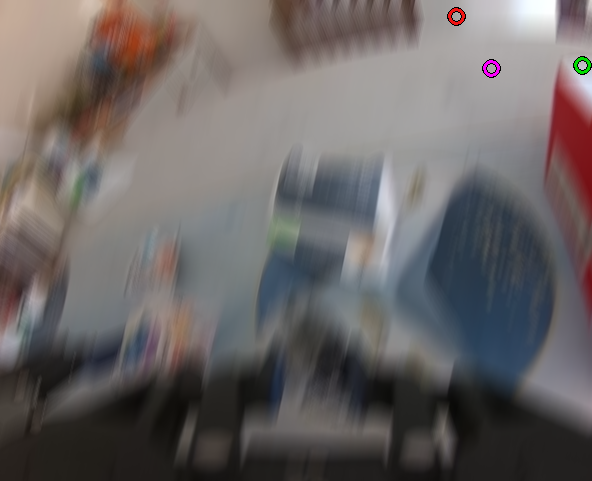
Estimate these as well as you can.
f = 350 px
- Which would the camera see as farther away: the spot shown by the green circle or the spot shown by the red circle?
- The spot shown by the red circle.
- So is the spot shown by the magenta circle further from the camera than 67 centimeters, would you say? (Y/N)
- N
